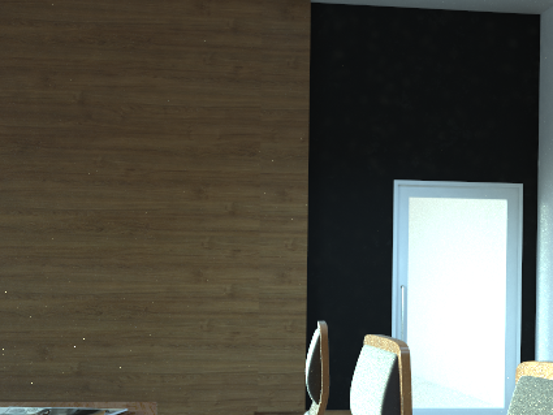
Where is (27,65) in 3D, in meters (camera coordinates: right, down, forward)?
(-2.09, -1.18, 9.96)

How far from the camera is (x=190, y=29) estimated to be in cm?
1013

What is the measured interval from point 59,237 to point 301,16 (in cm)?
284

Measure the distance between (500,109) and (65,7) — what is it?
3920mm

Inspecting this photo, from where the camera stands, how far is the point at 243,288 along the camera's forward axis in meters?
10.0

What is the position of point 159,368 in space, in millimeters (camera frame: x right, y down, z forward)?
(-1006, 1389, 9908)

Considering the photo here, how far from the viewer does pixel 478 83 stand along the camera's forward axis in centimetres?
1047

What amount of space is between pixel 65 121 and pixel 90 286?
4.64 feet

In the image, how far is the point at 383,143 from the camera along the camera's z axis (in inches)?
407

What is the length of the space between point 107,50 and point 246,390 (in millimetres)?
3154

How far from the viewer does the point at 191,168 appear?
10.0 m

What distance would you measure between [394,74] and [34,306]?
375 cm

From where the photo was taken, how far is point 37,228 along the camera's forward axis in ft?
32.4

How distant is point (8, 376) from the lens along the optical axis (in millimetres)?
9775

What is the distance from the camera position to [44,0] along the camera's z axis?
10010 millimetres

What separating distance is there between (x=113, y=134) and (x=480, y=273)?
348 centimetres

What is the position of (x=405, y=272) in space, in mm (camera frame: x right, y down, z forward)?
(1156, 584, 10286)

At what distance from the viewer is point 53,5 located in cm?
1001
